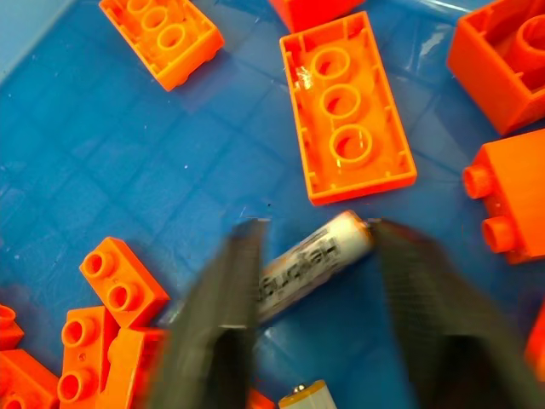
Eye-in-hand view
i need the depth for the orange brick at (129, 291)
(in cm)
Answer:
11.5 centimetres
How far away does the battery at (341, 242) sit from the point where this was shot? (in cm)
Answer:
9.7 centimetres
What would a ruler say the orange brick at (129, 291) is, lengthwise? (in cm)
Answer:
3.3 centimetres
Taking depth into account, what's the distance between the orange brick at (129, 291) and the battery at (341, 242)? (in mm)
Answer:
74 millimetres
